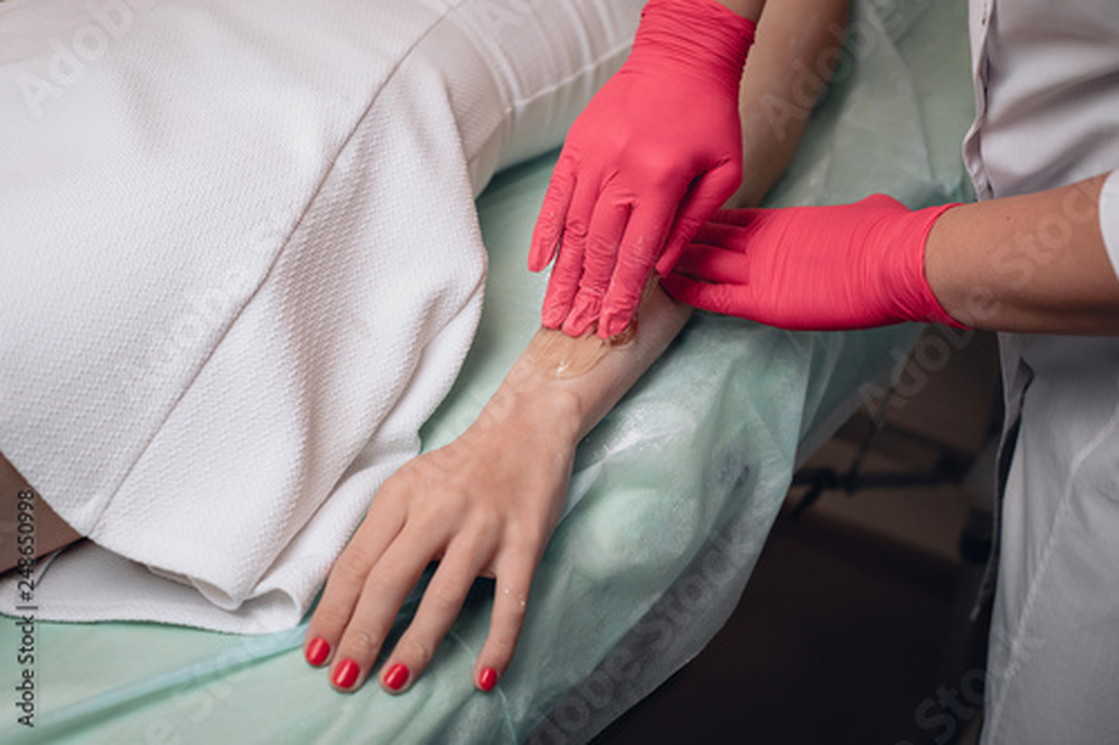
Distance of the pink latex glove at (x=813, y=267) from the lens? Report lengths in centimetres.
around 64.1 centimetres

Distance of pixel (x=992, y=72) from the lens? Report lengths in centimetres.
around 63.4 centimetres

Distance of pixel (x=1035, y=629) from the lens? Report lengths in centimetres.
around 65.1 centimetres

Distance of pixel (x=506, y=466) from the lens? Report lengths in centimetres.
around 58.0 centimetres

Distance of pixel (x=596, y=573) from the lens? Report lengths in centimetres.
around 58.1 centimetres

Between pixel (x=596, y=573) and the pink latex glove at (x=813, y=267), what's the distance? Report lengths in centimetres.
around 19.6 centimetres

